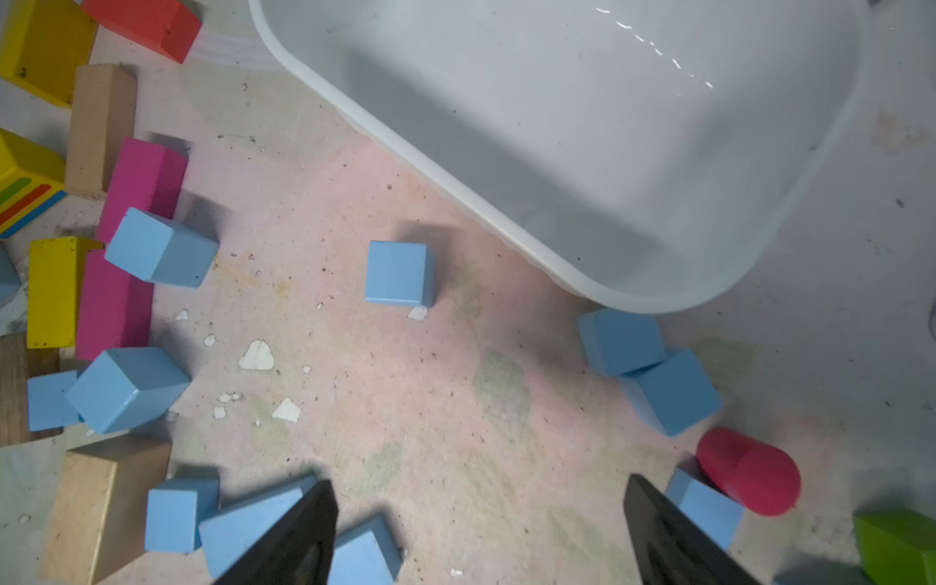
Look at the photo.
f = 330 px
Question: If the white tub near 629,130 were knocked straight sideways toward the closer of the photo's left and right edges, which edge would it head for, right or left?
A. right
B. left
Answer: A

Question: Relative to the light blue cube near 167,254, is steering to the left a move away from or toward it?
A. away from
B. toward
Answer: B

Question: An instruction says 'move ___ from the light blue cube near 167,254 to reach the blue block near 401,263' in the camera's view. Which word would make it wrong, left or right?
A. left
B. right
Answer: A

